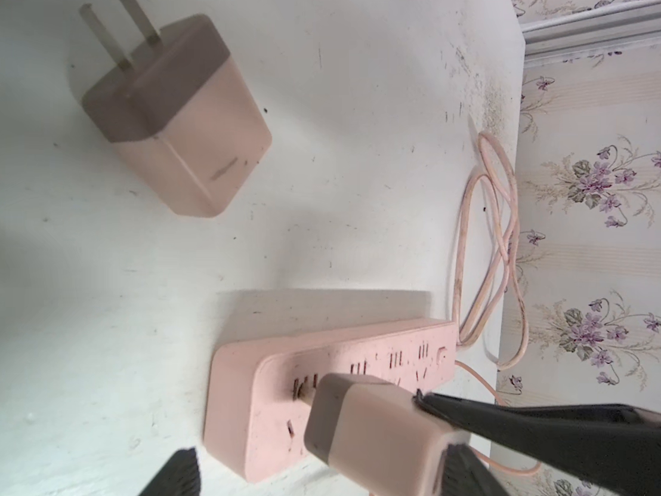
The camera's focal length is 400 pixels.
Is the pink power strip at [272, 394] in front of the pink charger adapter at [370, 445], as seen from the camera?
No.
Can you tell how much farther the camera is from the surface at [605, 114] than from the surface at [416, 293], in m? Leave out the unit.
0.284
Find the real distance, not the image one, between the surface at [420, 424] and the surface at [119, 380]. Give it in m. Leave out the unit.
0.097
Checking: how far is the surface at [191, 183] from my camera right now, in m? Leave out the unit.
0.119
